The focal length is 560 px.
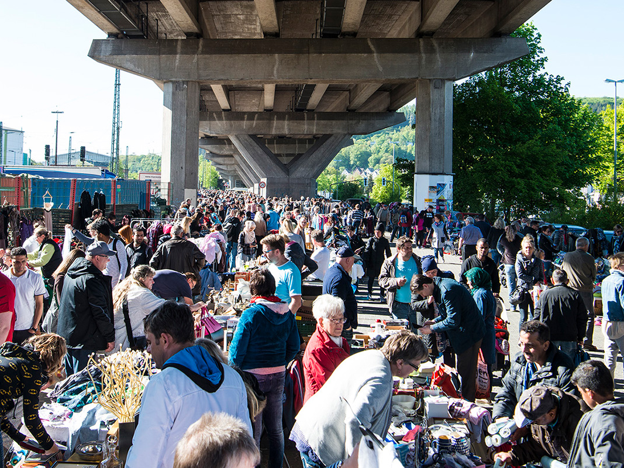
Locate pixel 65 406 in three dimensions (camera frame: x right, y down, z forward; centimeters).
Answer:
(-203, 141, 467)

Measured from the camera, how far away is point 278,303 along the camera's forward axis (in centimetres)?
442

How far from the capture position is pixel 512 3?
21.0 m

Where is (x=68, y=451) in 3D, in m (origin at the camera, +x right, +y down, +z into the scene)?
(-1.72, 1.54, 4.01)

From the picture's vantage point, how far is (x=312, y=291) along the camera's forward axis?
7.70 m

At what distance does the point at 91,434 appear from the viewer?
4.00 meters

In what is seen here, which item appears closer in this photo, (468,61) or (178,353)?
(178,353)

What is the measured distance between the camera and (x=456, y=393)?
5137 millimetres

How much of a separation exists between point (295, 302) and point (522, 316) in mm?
5152

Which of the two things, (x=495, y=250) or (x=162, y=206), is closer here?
(x=495, y=250)

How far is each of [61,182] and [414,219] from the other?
43.9ft

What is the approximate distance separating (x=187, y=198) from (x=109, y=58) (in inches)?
269

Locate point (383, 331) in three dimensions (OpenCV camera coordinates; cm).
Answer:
(83, 113, 652)

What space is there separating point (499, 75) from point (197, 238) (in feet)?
94.3

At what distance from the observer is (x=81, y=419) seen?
13.5 ft

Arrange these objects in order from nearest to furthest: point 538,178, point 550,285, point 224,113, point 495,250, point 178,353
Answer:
1. point 178,353
2. point 550,285
3. point 495,250
4. point 538,178
5. point 224,113

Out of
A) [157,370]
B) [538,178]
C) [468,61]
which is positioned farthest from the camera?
[538,178]

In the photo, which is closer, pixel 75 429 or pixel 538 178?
pixel 75 429

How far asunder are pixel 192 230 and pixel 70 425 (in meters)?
9.35

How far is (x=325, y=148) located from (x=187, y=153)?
897 inches

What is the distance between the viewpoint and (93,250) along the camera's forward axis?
17.0 feet

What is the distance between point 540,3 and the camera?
1973 centimetres

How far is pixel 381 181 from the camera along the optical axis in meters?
63.4
